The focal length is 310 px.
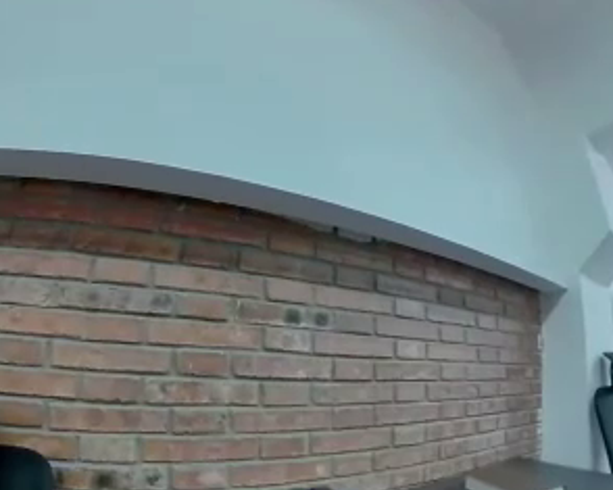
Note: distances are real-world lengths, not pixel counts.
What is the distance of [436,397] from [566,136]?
1.576 meters

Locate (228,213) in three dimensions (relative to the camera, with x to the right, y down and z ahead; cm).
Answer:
(-17.5, -7.4, 70.9)

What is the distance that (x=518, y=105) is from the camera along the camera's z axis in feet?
4.291

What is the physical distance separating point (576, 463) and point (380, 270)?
1083 millimetres

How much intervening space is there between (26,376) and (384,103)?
1.022 metres

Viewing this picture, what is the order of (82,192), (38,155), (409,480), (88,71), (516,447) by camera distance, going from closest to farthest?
(38,155), (88,71), (82,192), (409,480), (516,447)

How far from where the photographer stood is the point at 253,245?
709 millimetres

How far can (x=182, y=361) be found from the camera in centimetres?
55.7

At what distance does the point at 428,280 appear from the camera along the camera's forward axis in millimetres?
900

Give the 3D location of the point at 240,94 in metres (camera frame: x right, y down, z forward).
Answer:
(-0.132, -0.316, 0.646)

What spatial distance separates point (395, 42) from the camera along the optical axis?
3.187ft

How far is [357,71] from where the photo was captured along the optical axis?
2.713 ft

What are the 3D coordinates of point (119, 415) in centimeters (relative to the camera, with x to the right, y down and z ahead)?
(-35.2, 30.4, 47.1)

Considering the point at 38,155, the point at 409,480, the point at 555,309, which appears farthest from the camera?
the point at 555,309

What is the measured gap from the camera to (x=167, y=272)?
0.610 metres

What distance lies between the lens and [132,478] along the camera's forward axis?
43.2 centimetres

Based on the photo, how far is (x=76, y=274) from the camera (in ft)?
1.750

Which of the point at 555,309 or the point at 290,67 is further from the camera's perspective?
the point at 555,309

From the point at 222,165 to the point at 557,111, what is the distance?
1.905 m

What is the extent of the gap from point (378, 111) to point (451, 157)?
10.18 inches

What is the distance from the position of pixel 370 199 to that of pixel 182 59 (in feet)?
1.625

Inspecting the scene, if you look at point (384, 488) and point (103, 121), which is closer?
point (103, 121)

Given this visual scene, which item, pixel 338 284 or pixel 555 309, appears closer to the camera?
pixel 338 284
